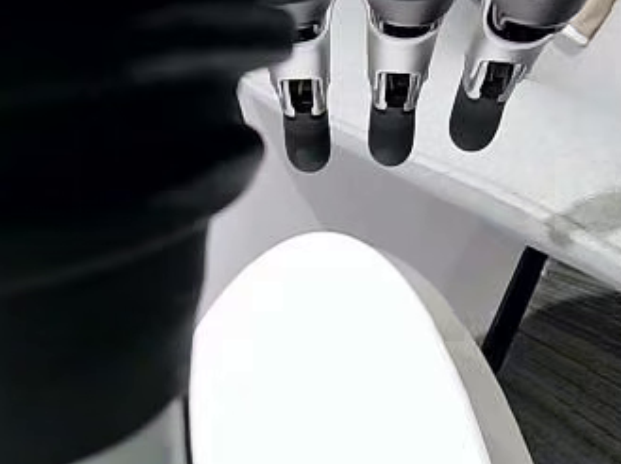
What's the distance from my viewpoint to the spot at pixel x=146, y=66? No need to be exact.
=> The camera sees the spot at pixel x=146, y=66 at a depth of 2 inches.
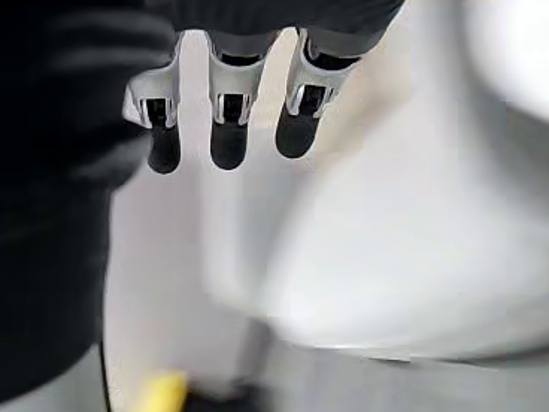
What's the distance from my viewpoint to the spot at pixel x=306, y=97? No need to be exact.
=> The camera sees the spot at pixel x=306, y=97 at a depth of 6 inches.
